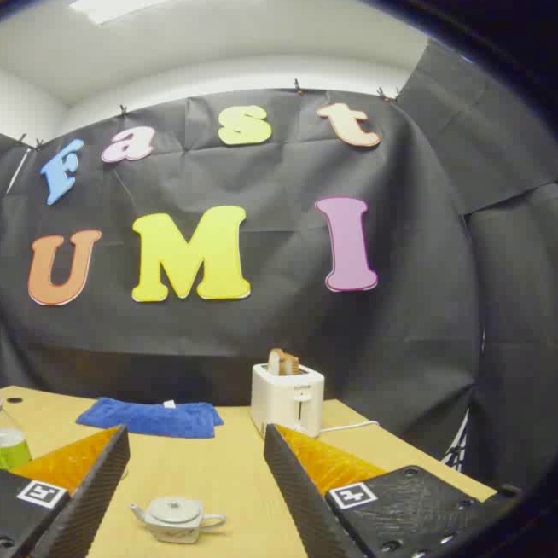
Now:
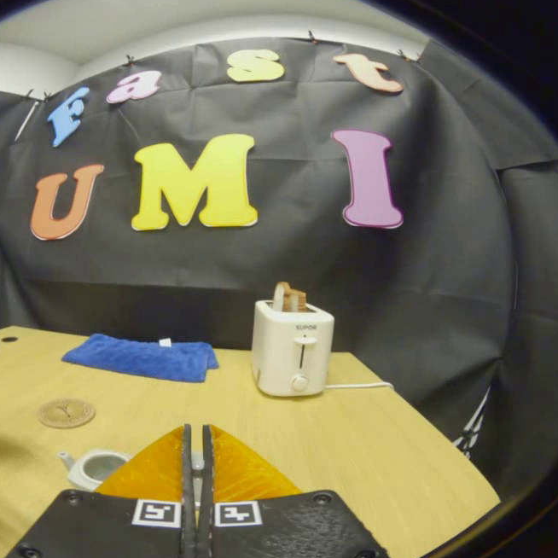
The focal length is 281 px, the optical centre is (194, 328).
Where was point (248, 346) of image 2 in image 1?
[247, 403]
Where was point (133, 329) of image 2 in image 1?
[135, 391]
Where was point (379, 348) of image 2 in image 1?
[362, 392]
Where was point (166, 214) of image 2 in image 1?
[166, 287]
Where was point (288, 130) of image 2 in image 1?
[275, 198]
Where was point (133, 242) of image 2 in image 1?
[133, 312]
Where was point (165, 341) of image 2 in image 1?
[169, 403]
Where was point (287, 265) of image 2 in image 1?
[277, 331]
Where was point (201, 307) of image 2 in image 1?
[201, 371]
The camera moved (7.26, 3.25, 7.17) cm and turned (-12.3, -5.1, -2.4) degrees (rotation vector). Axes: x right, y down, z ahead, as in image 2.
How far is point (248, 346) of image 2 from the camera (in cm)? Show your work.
Match in image 1: (247, 403)
Lens distortion: too large to triangulate
Depth: about 75.9 cm
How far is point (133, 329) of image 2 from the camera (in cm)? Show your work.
Match in image 1: (135, 391)
Lens distortion: too large to triangulate
Depth: about 84.8 cm
